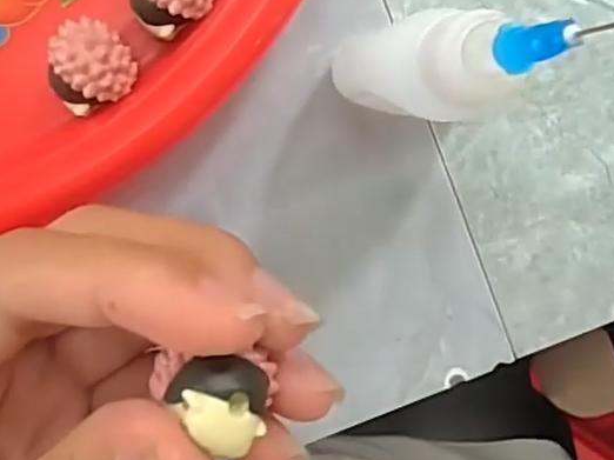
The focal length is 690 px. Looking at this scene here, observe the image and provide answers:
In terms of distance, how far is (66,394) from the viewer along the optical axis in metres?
0.142

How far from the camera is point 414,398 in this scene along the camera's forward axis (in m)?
0.184

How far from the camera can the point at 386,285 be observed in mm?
177

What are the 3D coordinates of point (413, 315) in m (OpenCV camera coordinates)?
(0.026, 0.021, 0.180)

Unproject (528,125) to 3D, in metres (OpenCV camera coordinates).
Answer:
(0.055, -0.027, 0.175)

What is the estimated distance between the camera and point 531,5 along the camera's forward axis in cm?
17.0

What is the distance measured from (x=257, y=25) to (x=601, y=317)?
116 millimetres

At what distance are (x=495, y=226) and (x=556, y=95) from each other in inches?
1.43

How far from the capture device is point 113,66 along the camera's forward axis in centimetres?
14.4

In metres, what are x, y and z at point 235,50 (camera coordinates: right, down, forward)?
(-0.015, -0.037, 0.138)

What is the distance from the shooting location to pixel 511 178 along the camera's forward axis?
17.7cm

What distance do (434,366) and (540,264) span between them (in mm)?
37

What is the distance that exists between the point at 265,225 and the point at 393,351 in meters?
0.045

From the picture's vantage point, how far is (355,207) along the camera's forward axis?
6.84 inches

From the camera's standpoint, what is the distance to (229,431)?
0.108m

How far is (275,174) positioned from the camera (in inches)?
6.69
